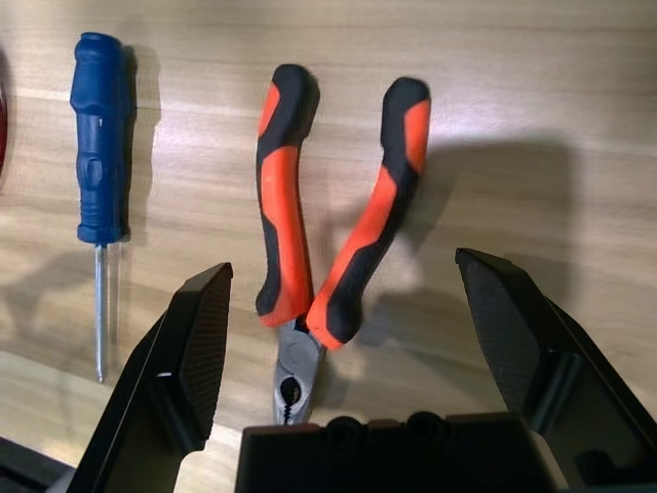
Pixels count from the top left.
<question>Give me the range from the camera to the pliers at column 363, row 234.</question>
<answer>Around 15.4 centimetres.</answer>
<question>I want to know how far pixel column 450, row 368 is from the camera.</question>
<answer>Somewhere near 16.4 centimetres.</answer>
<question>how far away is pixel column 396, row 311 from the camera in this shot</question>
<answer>Looks like 16.8 centimetres.</answer>
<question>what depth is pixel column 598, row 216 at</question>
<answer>The depth is 14.1 centimetres.</answer>
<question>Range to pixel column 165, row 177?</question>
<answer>The camera is 19.8 centimetres from pixel column 165, row 177.</answer>
